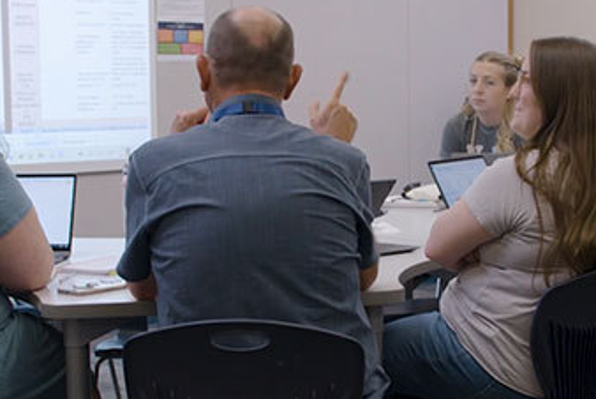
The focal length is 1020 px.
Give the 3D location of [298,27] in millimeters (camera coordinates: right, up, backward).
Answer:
(2, 888, -5323)

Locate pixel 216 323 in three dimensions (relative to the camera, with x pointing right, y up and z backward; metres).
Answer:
(-0.11, -0.17, -1.42)

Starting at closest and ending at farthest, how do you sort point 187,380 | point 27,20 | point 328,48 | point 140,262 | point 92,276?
point 187,380, point 140,262, point 92,276, point 27,20, point 328,48

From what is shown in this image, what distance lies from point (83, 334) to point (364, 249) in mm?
597

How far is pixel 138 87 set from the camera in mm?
4793

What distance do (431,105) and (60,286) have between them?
4.15 m

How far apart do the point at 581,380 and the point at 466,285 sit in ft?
0.97

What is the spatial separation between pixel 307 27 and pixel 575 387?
3.56 meters

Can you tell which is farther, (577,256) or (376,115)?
(376,115)

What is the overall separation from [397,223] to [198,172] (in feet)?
4.87

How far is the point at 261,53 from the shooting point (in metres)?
1.77

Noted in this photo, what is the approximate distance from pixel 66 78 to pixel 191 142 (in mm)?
3052

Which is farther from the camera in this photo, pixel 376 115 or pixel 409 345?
pixel 376 115

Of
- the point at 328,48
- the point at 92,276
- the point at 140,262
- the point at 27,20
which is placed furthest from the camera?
the point at 328,48

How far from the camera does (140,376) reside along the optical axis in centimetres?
148

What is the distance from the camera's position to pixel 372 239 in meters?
1.81

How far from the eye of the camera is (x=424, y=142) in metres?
5.91

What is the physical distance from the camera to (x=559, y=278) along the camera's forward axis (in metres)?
2.08

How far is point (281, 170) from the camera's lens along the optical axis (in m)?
1.64

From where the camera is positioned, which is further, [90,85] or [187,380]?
[90,85]

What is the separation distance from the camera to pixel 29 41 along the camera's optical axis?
4459 millimetres

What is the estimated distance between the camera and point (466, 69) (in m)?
6.07

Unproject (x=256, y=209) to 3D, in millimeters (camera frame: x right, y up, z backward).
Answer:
(-66, -15, -1609)
